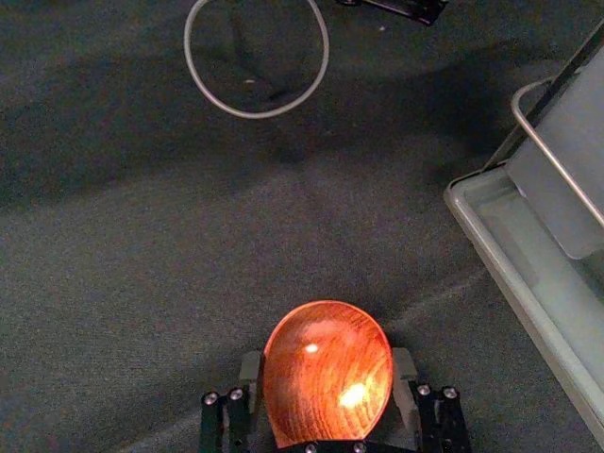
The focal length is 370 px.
In the depth comparison of point <44, 85> and point <446, 236>, the closer one is point <446, 236>.
Measured from the camera, point <285, 61> is 11 in away.
Seen from the camera, point <378, 136> lies at a depth of 10 in.
In camera coordinates, point <126, 162> has a depth of 10 in.
Point <126, 162> lies at a distance from point <44, 85> of about 4 in.
The distance between the camera and point <444, 191> comes out to 9 in.
The estimated distance from point <285, 61> to point <454, 95> is 5 in.
Measured from the camera, point <454, 95> is 11 in away.
